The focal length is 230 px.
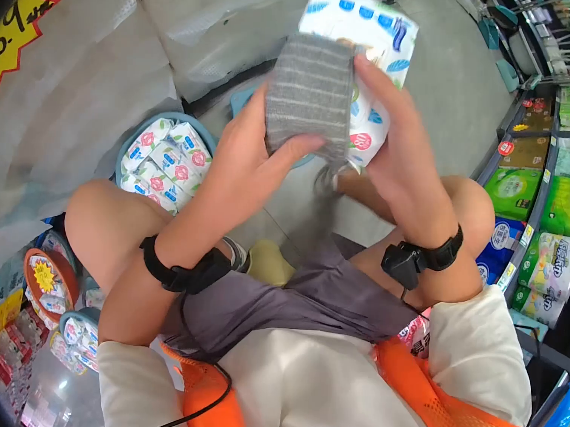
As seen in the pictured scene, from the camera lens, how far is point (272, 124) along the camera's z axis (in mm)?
187

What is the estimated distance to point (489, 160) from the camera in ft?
2.832

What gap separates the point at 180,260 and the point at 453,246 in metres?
0.293

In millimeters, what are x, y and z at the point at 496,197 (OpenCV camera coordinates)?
(921, -67, 697)

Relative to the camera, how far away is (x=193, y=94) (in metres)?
0.500

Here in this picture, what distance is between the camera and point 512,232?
54.2 centimetres

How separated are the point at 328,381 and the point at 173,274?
7.65 inches

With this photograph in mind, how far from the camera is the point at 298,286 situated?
1.606 ft

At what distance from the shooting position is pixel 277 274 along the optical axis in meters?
0.591

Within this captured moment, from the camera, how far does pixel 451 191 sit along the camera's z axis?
0.283m

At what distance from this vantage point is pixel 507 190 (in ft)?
2.215

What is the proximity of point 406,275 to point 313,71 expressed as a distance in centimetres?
23.0

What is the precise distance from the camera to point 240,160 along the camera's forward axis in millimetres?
189

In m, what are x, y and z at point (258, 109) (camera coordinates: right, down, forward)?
(-0.023, -0.088, 0.182)

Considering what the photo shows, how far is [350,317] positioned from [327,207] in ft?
1.388

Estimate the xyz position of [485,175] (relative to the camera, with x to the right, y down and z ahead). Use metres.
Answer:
(1.019, -0.194, 0.842)
